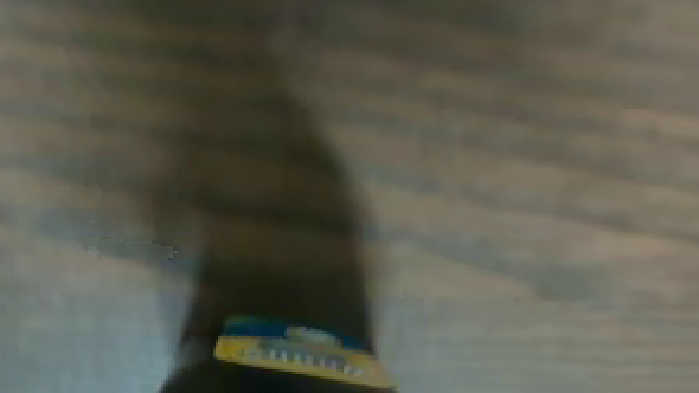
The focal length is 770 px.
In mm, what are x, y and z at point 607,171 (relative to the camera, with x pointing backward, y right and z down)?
(-213, 72, -7)

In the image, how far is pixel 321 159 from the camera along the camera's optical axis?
0.665 feet

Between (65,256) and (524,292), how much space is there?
121 millimetres

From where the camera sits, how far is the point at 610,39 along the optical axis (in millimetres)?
213

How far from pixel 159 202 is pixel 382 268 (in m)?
0.060

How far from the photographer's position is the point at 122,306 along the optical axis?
196 mm

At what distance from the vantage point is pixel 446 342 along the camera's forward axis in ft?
0.680

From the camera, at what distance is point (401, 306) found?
206 millimetres

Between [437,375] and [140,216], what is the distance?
0.089 m

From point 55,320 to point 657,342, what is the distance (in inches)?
6.44

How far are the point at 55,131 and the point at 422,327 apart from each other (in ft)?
0.351

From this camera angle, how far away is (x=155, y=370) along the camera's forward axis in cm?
19.7

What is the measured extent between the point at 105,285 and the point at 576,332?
0.418 feet

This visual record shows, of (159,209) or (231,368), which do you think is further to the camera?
(159,209)

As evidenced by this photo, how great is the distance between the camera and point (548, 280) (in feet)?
0.693

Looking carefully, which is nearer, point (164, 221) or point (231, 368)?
point (231, 368)

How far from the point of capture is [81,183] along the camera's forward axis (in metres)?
0.194

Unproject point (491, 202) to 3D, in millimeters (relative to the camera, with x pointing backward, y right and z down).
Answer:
(-209, 39, 2)

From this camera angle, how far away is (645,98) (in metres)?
0.215

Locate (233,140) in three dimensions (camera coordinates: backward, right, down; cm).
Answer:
(-19.9, -3.0, -1.4)
